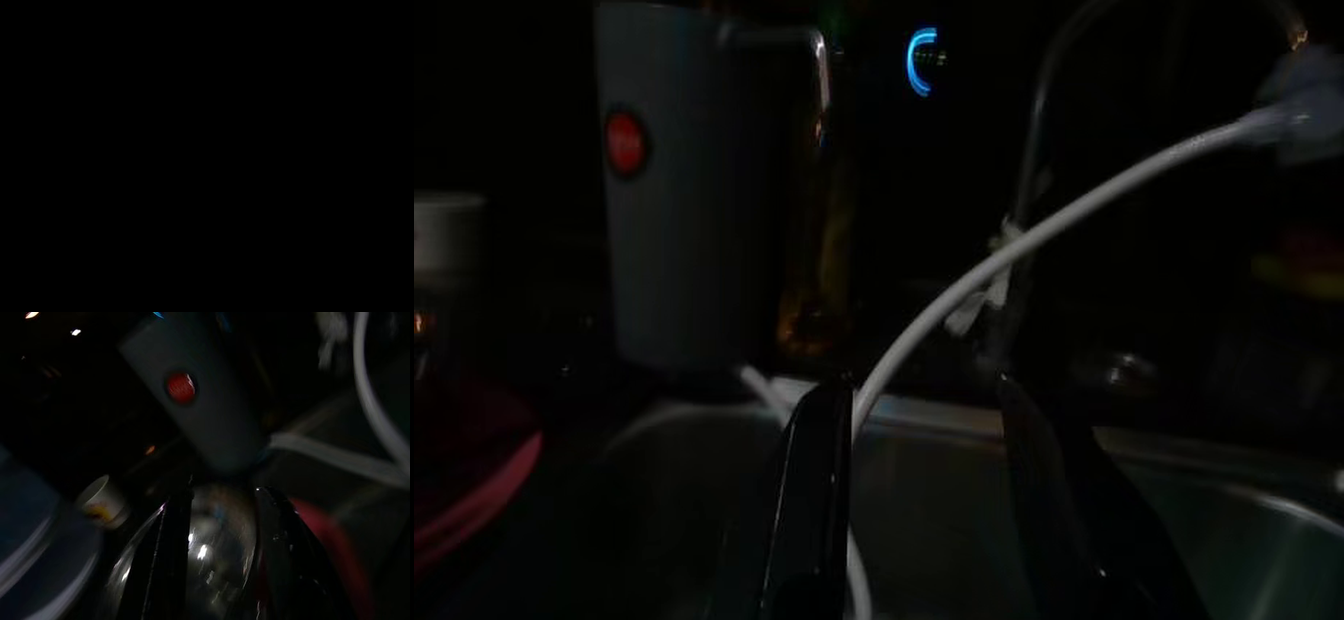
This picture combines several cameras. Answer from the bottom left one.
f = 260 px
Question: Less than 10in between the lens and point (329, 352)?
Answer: no

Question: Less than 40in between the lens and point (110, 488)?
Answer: yes

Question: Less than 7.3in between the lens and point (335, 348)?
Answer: no

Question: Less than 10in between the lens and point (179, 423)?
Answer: no

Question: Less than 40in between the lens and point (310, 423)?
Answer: yes

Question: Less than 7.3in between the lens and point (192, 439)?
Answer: no

